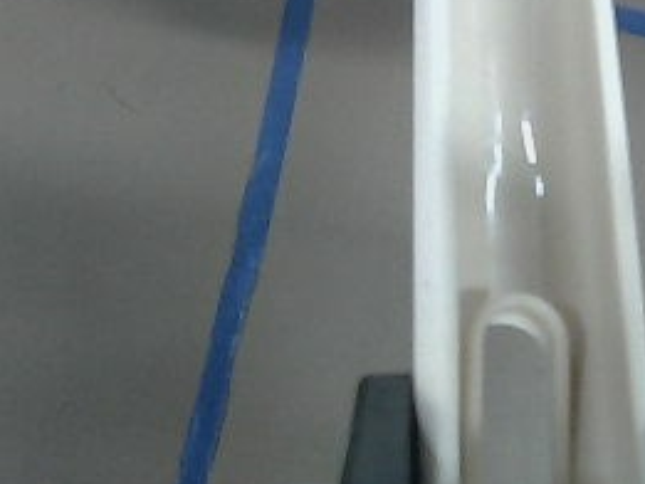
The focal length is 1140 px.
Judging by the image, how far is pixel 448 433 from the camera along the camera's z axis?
0.143m

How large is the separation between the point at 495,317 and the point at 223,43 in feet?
0.901

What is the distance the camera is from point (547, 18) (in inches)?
7.36

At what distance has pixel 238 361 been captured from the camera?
15.59 inches

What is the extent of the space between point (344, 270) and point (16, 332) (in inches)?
4.42

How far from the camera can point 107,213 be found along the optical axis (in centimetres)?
40.7

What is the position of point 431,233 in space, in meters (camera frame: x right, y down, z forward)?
(0.015, -0.001, 0.157)

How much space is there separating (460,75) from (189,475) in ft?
0.758

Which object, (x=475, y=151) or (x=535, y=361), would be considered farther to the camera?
(x=475, y=151)

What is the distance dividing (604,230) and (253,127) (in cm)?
26.6

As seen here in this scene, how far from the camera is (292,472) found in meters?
0.389

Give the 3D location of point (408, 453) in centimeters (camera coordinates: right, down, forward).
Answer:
(1.0, 2.5, 13.5)

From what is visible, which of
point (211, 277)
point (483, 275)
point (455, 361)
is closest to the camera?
point (455, 361)

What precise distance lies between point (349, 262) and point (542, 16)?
0.740ft

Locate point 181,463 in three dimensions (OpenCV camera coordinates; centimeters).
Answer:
(-4.6, 7.3, 38.5)

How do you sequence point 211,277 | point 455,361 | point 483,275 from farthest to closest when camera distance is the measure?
point 211,277 > point 483,275 > point 455,361

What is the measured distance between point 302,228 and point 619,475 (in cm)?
27.1

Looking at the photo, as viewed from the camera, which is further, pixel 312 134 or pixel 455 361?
pixel 312 134

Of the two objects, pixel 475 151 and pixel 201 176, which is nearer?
pixel 475 151

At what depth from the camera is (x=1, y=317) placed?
15.66 inches

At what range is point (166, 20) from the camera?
0.421m

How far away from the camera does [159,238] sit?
0.405 meters

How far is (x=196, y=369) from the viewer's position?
39.5 centimetres
